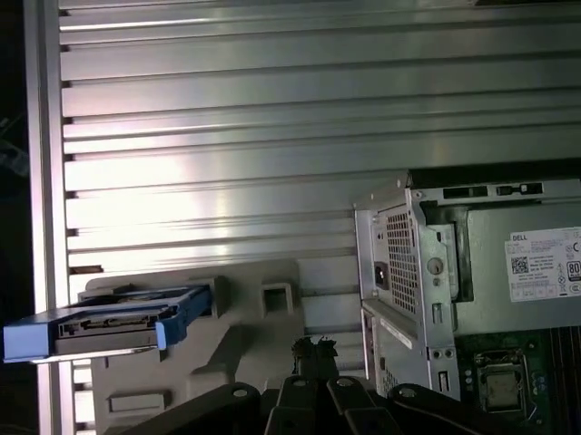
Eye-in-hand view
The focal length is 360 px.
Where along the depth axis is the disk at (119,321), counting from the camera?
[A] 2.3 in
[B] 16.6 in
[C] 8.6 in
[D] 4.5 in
C
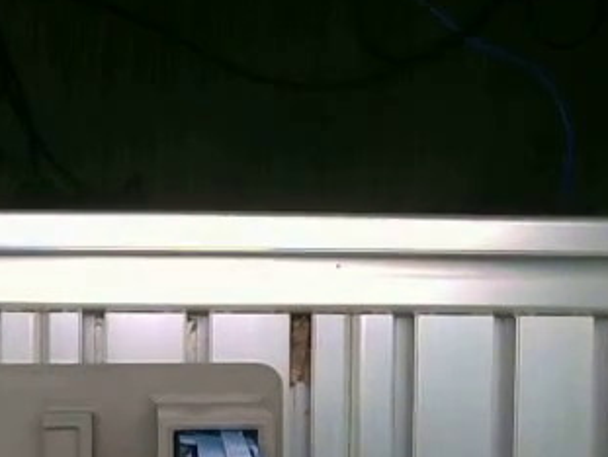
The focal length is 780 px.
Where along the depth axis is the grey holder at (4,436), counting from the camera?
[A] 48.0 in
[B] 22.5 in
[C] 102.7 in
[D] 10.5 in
D
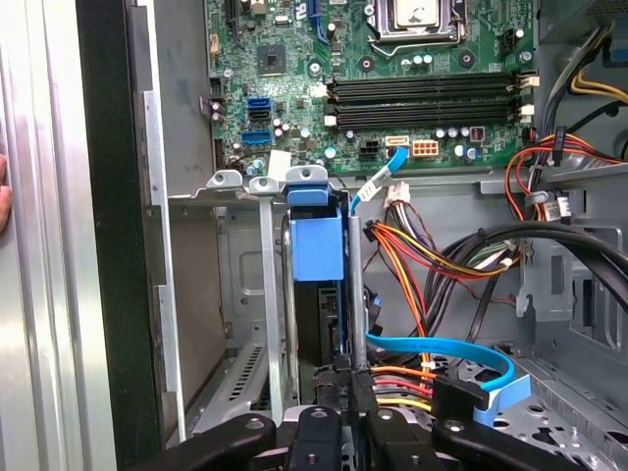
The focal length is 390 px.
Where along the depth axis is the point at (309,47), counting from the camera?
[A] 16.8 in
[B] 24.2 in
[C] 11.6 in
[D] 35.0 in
C
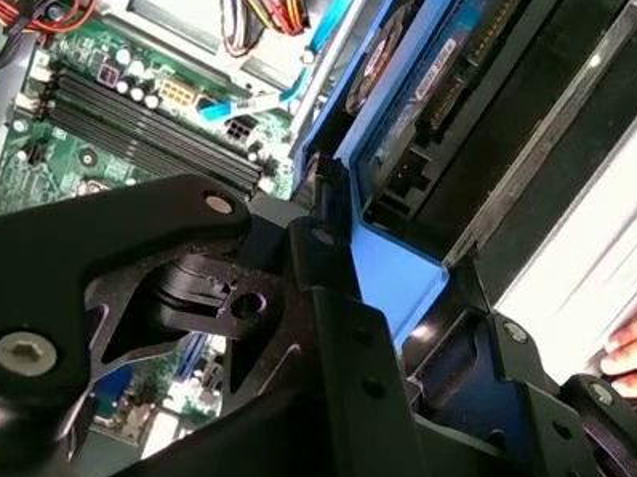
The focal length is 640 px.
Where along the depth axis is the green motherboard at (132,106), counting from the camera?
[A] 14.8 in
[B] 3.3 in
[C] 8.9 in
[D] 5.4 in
A
